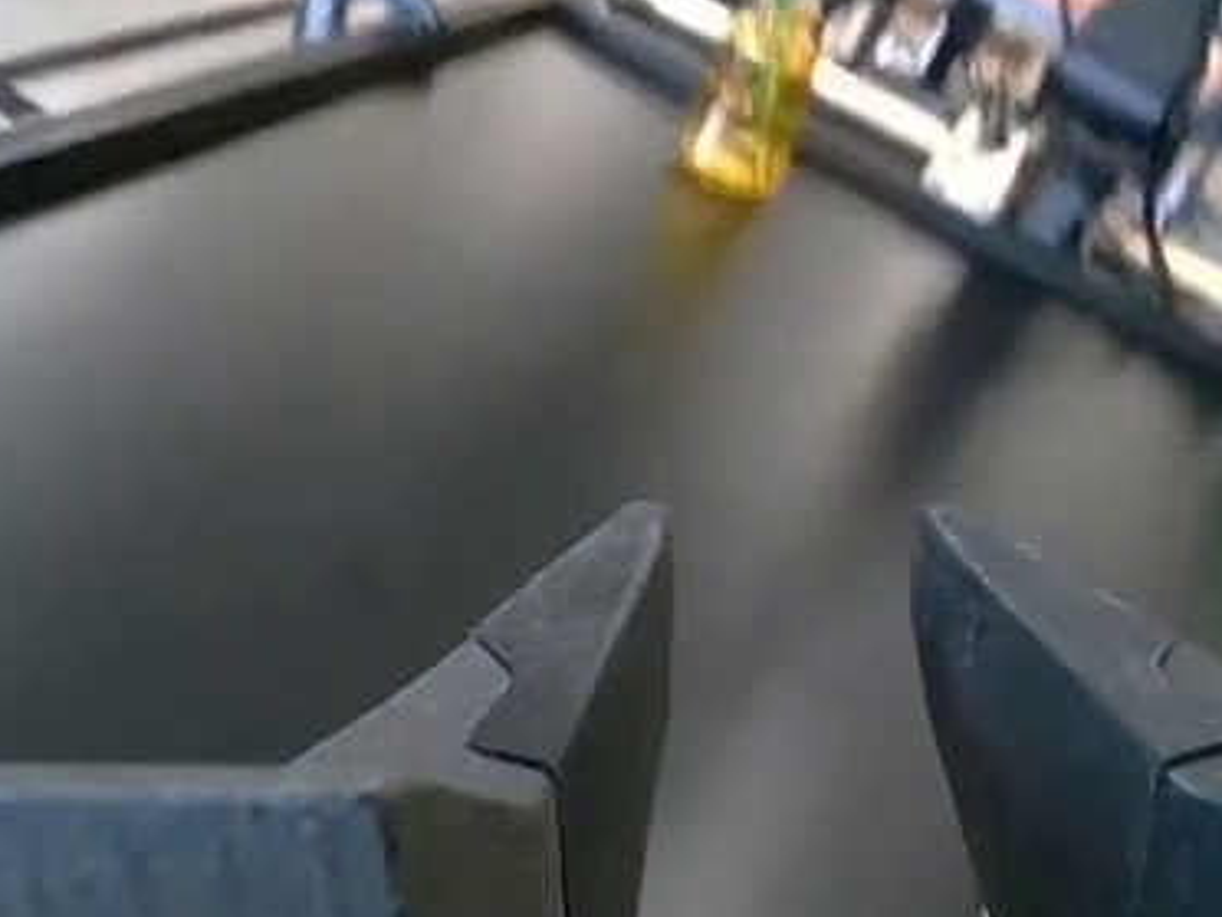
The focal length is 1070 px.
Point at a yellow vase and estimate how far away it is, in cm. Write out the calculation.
Location: (740, 129)
Opposite edges: (724, 196), (775, 9)
Size in the image = sqrt((775 - 724)**2 + (196 - 9)**2) = 194 px
Actual size ~ 10.8 cm
Depth = focal length * actual size / size in the image = 1070 * 10.8 / 194 = 59.6 cm
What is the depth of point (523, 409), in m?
0.420
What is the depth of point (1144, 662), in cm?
7.1
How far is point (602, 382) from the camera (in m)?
0.449
